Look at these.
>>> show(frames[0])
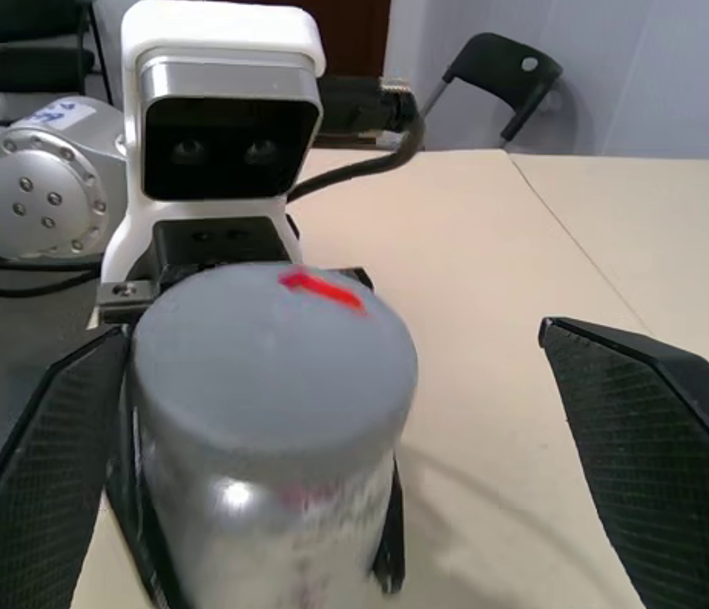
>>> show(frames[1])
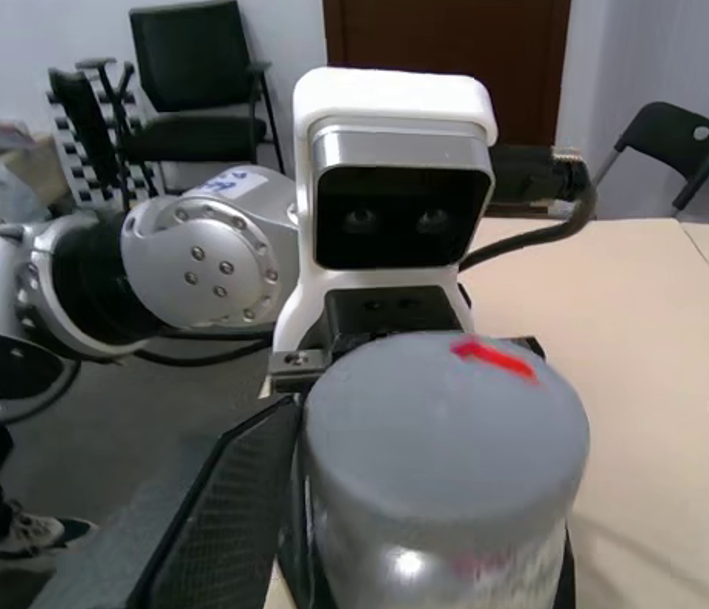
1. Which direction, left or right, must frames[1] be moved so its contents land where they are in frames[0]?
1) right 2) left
2
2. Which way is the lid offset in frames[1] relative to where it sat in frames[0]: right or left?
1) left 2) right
2
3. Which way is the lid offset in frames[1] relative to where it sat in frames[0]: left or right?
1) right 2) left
1
